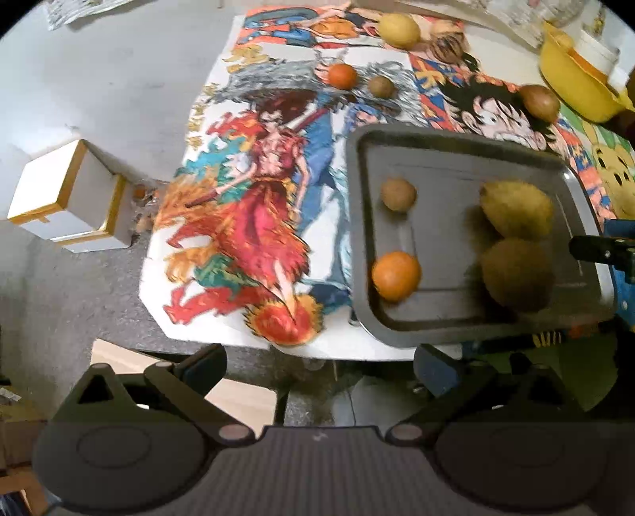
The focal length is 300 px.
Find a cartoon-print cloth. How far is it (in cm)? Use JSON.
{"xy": [254, 198], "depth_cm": 24.1}
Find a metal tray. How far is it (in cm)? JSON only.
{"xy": [444, 155], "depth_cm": 25.8}
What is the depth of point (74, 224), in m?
0.661
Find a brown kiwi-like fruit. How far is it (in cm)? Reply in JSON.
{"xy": [516, 275], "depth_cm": 17.8}
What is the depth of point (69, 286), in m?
0.864
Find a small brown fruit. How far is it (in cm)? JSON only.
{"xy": [398, 193], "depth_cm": 21.6}
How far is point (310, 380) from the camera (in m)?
0.727
